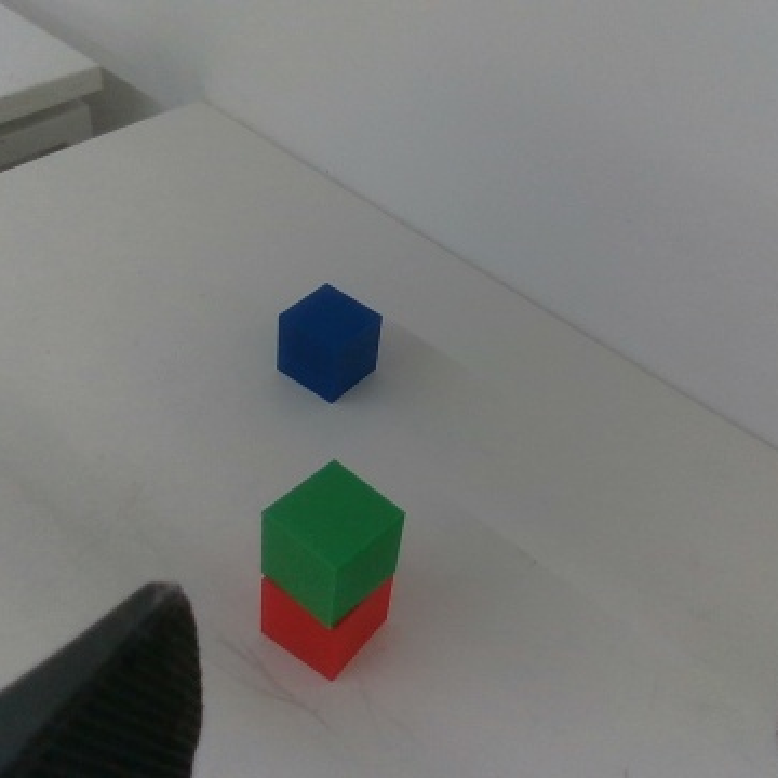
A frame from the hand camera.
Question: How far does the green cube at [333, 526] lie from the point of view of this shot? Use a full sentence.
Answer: The green cube at [333, 526] has a depth from the camera of 46.7 cm.

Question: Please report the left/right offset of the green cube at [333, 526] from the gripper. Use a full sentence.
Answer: Lining my fingers up with the green cube at [333, 526] takes a sideways move of 6.3 cm to the left.

